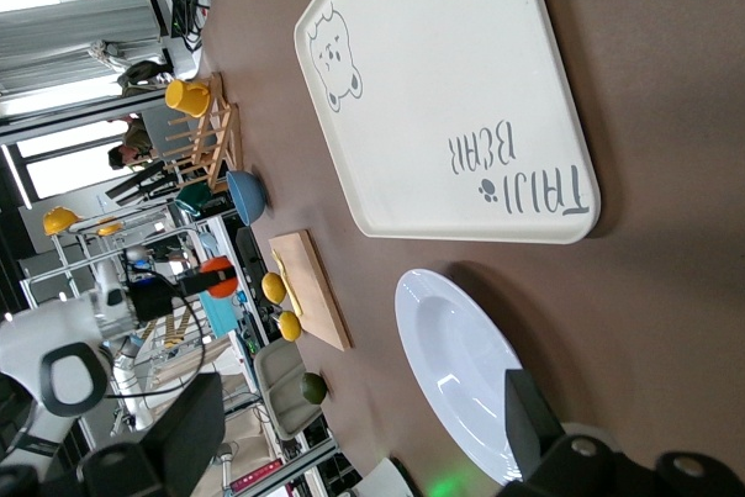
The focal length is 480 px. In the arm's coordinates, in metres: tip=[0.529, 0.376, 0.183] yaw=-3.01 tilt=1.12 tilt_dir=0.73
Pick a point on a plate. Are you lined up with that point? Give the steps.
Plate: at (460, 355)
Where the gripper would land, going straight down: (681, 207)
Error right in the image ≈ -0.134 m
Error up in the image ≈ -0.275 m
Image right, in the arm's axes = (cos(yaw), sin(yaw)) = (cos(-3.01), sin(-3.01)) = (-0.991, -0.131)
Image up, in the arm's axes = (-sin(yaw), cos(yaw)) = (0.131, -0.991)
Move = error right × image right + error up × image up = -0.134 × (-0.991, -0.131) + (-0.275) × (0.131, -0.991) = (0.097, 0.290) m
New position = tip + move = (0.529, 0.376) + (0.097, 0.290) = (0.626, 0.666) m
Distance to move = √(0.097² + 0.290²) = 0.306 m
Lined up (within 0.02 m)? 0.306 ≥ 0.02, so no
